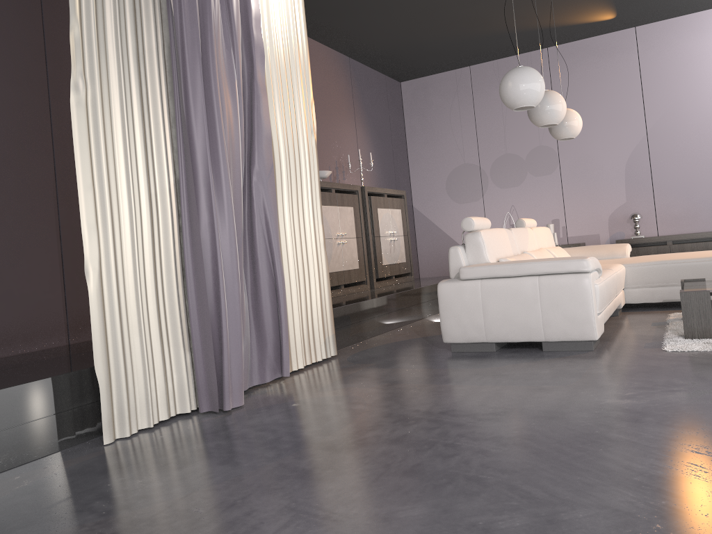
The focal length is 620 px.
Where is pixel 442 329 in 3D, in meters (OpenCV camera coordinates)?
(0.55, 0.59, 3.89)

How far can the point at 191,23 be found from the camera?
116 inches

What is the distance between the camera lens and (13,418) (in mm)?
2317

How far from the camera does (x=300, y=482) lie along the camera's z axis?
1.87 m

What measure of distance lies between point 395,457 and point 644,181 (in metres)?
6.22

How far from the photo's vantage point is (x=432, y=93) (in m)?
8.36

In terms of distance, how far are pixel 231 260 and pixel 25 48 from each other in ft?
6.30

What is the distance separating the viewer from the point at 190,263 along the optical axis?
9.37ft

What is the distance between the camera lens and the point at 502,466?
1.84 metres

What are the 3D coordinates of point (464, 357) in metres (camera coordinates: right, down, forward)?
(0.65, 0.72, 3.69)

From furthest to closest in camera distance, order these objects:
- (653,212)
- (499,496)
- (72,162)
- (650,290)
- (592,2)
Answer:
1. (653,212)
2. (592,2)
3. (650,290)
4. (72,162)
5. (499,496)

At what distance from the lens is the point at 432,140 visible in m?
8.38

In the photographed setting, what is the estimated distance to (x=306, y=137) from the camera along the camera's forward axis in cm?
406

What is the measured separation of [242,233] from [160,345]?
702 mm

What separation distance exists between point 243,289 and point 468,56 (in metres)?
5.56

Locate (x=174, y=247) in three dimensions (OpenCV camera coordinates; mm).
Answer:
(-862, 54, 2930)

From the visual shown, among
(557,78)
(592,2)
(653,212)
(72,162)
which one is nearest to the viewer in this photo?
(72,162)

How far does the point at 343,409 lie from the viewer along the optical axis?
2698 millimetres

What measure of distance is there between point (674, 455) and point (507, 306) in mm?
1893

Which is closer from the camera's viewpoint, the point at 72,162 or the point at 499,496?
the point at 499,496

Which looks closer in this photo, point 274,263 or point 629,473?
point 629,473

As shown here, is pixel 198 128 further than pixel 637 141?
No

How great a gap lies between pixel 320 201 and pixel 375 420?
6.39 feet
